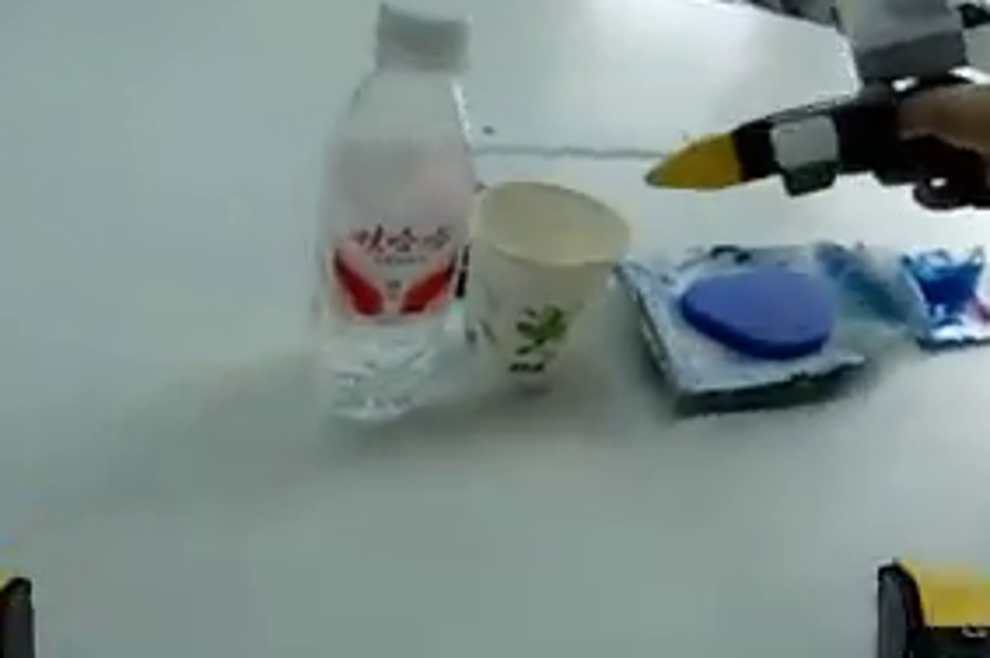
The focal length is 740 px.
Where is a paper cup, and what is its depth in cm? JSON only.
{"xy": [526, 316], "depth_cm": 31.5}
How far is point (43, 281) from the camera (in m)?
0.350
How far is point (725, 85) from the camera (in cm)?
79.3
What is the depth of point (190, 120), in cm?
51.1
